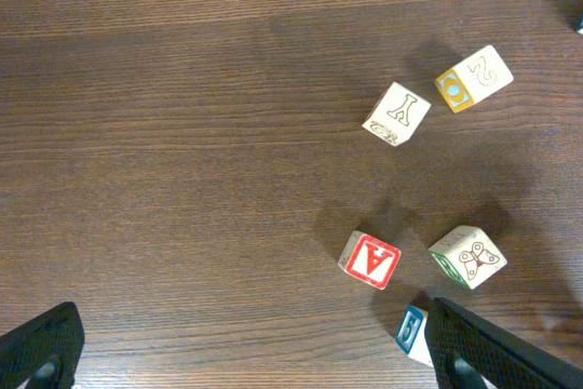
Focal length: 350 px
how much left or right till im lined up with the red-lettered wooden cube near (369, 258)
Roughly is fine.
3 inches to the right.
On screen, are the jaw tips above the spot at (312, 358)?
Yes.
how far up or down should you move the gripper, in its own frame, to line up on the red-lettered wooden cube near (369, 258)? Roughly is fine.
3 inches down.
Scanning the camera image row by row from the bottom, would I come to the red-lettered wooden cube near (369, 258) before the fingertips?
No.
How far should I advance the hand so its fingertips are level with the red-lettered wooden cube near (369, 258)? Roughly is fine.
Approximately 5 inches.
